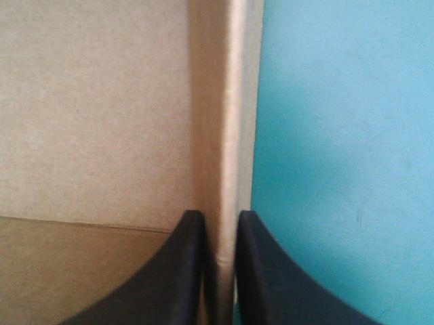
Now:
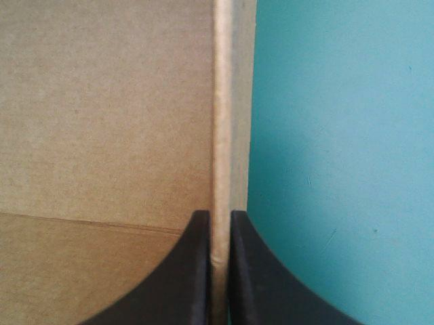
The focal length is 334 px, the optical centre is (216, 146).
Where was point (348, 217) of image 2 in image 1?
[412, 290]
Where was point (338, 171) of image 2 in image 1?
[415, 207]
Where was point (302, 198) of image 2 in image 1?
[332, 246]
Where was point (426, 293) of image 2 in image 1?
out of view
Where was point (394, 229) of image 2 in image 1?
out of view
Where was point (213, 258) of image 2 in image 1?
moved
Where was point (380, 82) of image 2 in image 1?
out of view
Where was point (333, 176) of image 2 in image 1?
[402, 214]
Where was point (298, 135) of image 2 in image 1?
[347, 121]
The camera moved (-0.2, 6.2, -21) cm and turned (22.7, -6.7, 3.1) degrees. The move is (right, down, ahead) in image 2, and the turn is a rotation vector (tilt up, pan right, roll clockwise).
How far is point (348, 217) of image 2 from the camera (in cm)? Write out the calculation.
Same point in image 1: (412, 290)
Lens distortion: small
With the camera's turn undone = (412, 290) rotated by (-22.7, 6.7, -3.1) degrees = (565, 503)
Parallax in y = 503 − 217 = 286 px
Pixels from centre = 503 − 146 = 357 px
Depth = (focal length × move down − pixels from centre × move ahead) / parallax = (334 × 6.2 − 357 × (-21)) / 286 = (2070.8 − (-7497)) / 286 = 9567.8 / 286 = 33.5 cm
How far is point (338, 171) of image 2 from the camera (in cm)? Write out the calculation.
Same point in image 1: (415, 207)
Lens distortion: small
With the camera's turn undone = (415, 207) rotated by (-22.7, 6.7, -3.1) degrees = (523, 361)
Parallax in y = 361 − 171 = 190 px
Pixels from centre = 361 − 146 = 215 px
Depth = (focal length × move down − pixels from centre × move ahead) / parallax = (334 × 6.2 − 215 × (-21)) / 190 = (2070.8 − (-4515)) / 190 = 6585.8 / 190 = 34.7 cm
